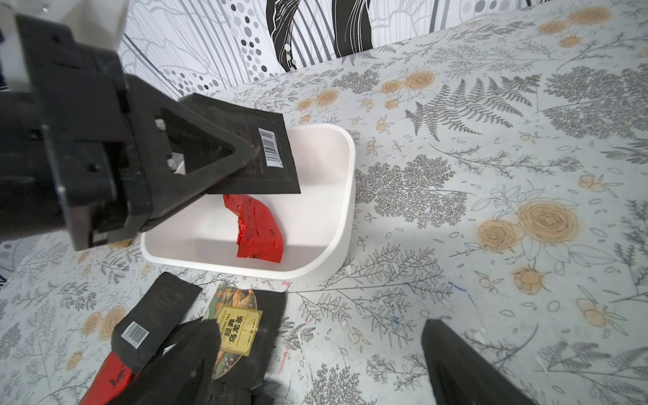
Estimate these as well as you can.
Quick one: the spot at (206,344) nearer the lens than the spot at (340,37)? Yes
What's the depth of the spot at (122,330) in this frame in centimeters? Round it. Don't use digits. Twenty-six centimetres
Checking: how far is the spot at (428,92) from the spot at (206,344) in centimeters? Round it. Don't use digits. Thirty-six centimetres
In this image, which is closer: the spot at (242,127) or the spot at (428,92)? The spot at (242,127)
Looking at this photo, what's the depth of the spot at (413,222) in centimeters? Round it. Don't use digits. Twenty-three centimetres
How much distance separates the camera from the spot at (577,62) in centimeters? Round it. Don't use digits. Twenty-seven centimetres
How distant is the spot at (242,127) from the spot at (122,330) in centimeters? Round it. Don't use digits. Twenty-seven centimetres
